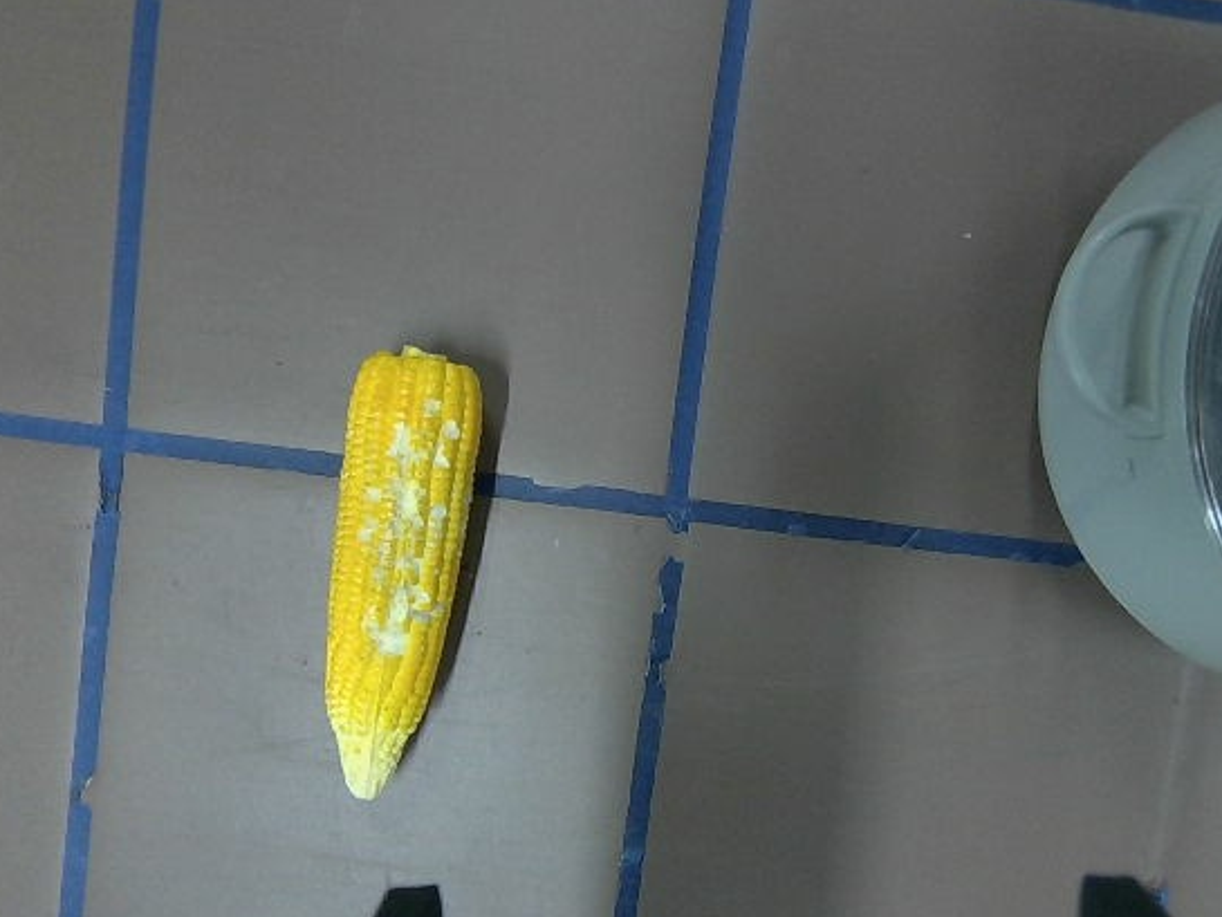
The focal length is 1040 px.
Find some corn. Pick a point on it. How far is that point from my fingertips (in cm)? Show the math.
Where the fingertips would meet: pixel (752, 905), depth ≈ 16.0 cm
Corn: pixel (413, 415), depth ≈ 39.2 cm
Forward = object depth - fingertip depth = 39.2 - 16.0 = 23.2 cm
Right of the fingertips ≈ -11.0 cm
Down from the fingertips ≈ -10.2 cm
Straight-line distance = √(forward² + right² + down²) = √(23.2² + (-11.0)² + (-10.2)²) = 27.6 cm
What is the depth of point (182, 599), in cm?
44.3
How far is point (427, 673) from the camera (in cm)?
41.7
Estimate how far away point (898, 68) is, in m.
0.435
